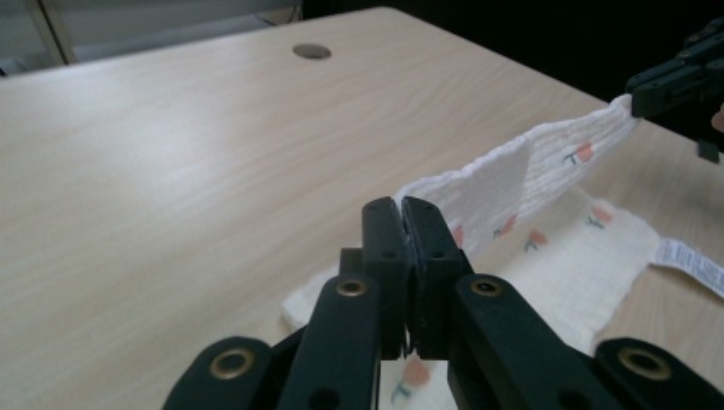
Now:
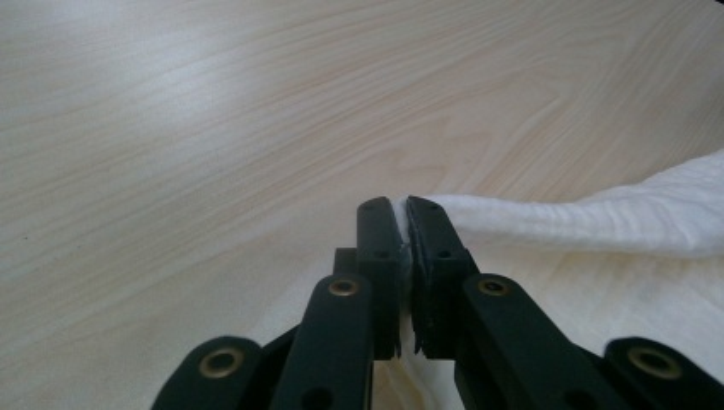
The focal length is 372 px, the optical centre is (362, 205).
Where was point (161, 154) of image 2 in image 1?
[178, 267]
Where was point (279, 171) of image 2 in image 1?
[262, 274]
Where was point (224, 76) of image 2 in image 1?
[221, 201]
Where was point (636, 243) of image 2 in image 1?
hidden
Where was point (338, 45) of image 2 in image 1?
[306, 168]
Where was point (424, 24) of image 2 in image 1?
[372, 145]
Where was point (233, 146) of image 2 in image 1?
[229, 257]
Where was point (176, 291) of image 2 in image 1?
hidden
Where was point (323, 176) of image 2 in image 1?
[294, 276]
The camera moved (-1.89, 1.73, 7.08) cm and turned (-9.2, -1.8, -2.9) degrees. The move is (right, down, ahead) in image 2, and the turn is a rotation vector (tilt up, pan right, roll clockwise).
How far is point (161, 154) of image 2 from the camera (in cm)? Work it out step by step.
Same point in image 1: (178, 267)
Lens distortion: small
Without the rotation = (178, 267) rotated by (9.2, 1.8, 2.9) degrees = (193, 197)
Parallax in y = 197 - 154 = 43 px
Pixels from centre = 197 - 205 = -8 px
Depth = (focal length * move down - pixels from centre * move ahead) / parallax = (372 * 1.73 - (-8) * 7.08) / 43 = (643.56 - (-56.64)) / 43 = 700.2 / 43 = 16.3 cm
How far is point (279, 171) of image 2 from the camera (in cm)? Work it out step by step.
Same point in image 1: (262, 274)
Lens distortion: small
Without the rotation = (262, 274) rotated by (9.2, 1.8, 2.9) degrees = (274, 209)
Parallax in y = 209 - 171 = 38 px
Pixels from centre = 209 - 205 = 4 px
Depth = (focal length * move down - pixels from centre * move ahead) / parallax = (372 * 1.73 - 4 * 7.08) / 38 = (643.56 - 28.32) / 38 = 615.24 / 38 = 16.2 cm
